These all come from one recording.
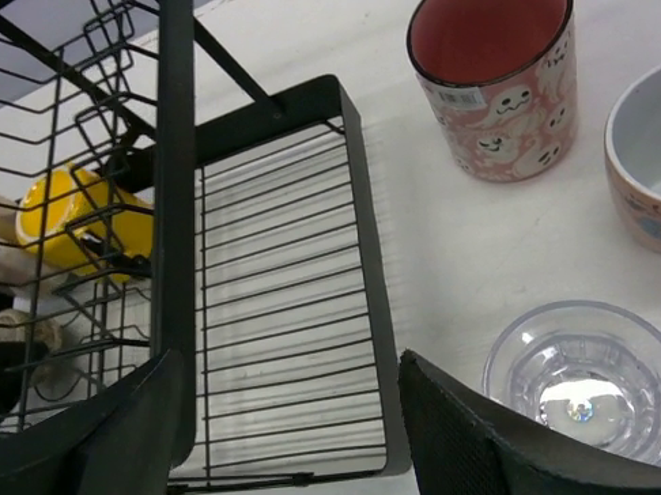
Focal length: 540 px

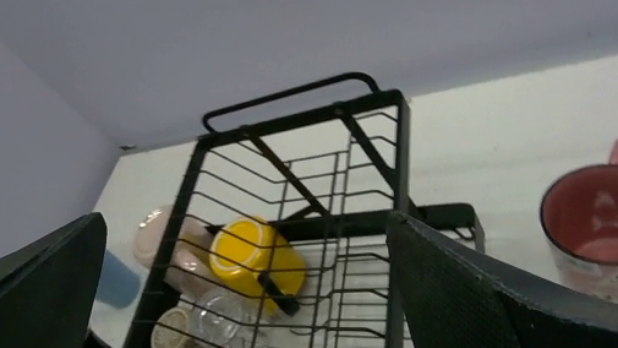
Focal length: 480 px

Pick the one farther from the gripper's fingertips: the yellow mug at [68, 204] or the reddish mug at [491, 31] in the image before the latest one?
the yellow mug
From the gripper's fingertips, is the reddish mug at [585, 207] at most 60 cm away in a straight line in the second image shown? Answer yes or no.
yes
